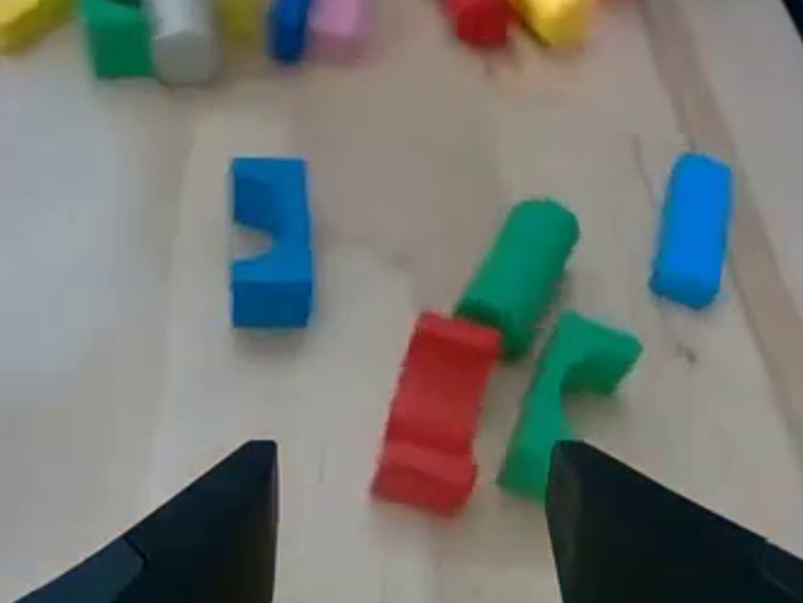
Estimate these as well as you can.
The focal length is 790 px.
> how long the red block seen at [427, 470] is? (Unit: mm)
64 mm
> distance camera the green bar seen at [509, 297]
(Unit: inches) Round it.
11 in
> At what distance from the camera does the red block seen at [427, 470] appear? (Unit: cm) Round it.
24 cm
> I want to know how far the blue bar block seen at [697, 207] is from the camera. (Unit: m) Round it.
0.33 m
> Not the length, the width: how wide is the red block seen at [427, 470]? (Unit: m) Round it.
0.03 m
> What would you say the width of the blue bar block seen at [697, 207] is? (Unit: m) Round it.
0.03 m
